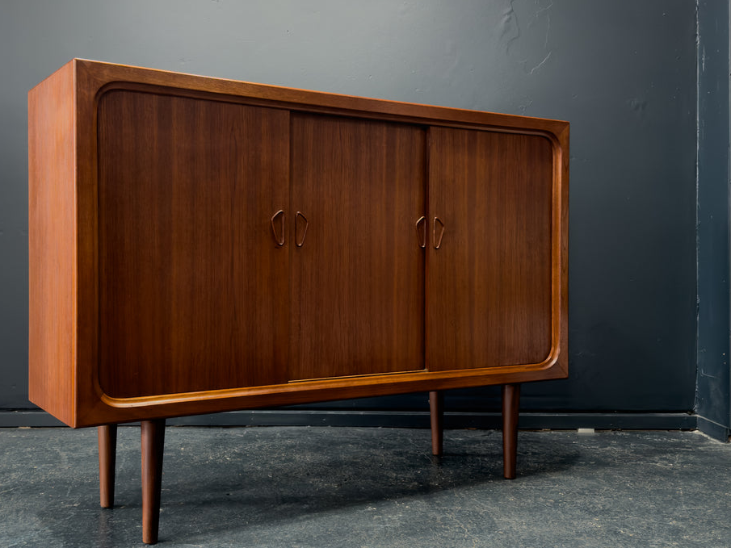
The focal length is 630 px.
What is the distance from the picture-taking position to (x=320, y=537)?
1.41 metres

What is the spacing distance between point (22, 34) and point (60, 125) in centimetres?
130

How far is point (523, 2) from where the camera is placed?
2.50 meters

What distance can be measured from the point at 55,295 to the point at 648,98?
2281 mm

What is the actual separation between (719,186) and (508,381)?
1.25 meters

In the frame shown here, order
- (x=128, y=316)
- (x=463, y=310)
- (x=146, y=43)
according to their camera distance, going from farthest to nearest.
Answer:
(x=146, y=43) > (x=463, y=310) > (x=128, y=316)

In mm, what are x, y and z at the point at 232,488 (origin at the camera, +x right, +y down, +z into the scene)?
(-368, 588, 1688)

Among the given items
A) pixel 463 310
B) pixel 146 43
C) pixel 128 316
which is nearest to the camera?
pixel 128 316

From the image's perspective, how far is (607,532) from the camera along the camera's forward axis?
4.95 ft

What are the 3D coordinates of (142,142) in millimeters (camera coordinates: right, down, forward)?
(-487, -287, 1313)

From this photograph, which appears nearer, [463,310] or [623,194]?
[463,310]

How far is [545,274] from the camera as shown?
6.36ft

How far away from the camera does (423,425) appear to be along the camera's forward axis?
2.42 meters

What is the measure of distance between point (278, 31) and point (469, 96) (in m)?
0.78

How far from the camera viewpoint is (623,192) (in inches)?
100

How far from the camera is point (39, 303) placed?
140 cm

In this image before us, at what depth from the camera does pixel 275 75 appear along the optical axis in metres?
2.38

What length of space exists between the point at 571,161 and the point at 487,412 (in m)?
1.03

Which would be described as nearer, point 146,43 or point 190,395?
point 190,395

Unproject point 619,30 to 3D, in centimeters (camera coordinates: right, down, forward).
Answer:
(97, -94, 255)

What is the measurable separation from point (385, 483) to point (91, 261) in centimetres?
103

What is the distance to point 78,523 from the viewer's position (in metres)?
1.41
